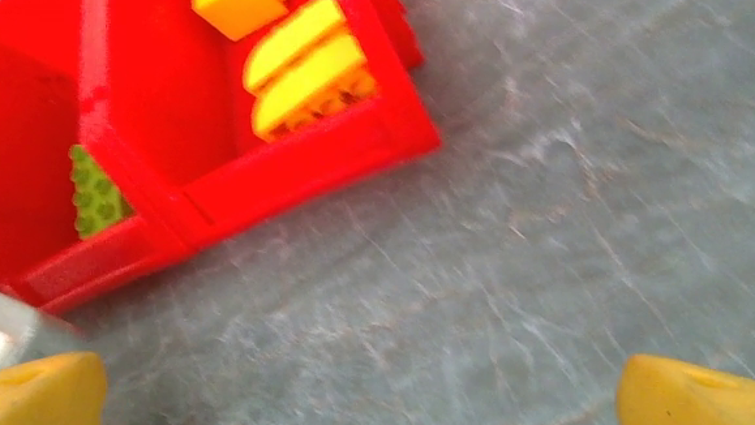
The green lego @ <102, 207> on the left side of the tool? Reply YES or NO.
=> YES
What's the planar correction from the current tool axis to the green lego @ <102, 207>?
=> left: 14.2 centimetres and down: 5.9 centimetres
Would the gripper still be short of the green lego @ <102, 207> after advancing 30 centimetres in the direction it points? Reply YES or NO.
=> NO
